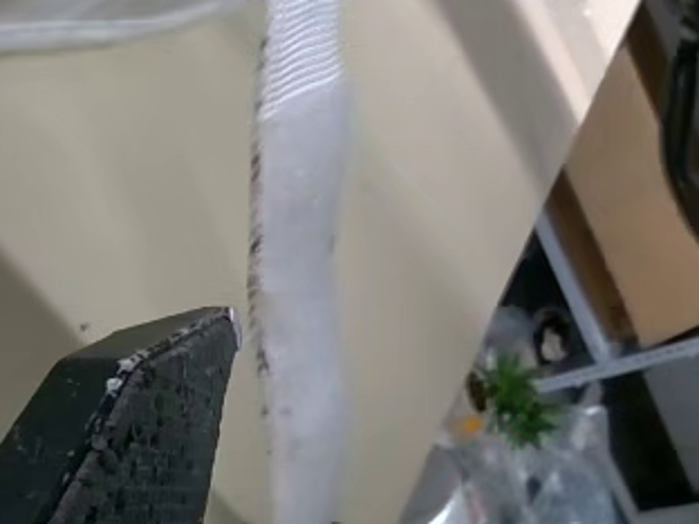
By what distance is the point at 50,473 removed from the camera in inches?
2.64

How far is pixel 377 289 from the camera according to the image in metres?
0.206

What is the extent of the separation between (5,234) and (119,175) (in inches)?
0.94

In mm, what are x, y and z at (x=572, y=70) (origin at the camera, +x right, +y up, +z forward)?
(97, 84, 378)

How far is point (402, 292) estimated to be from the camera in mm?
215

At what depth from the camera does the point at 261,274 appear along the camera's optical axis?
116 mm

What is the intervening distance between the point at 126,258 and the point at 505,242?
0.502 feet

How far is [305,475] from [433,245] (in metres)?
0.108

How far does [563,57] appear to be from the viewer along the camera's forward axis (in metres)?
0.374

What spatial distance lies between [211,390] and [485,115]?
211mm

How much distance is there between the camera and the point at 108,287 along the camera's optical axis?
142 mm

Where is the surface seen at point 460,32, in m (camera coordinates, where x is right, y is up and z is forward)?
(0.037, 0.077, 0.294)

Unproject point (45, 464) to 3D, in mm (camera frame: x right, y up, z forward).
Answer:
(-22, -15, 68)

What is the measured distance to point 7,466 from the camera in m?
0.069

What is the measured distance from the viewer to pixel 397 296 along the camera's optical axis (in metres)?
0.212

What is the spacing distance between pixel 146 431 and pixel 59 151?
7.6cm

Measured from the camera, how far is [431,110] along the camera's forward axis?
0.261 metres
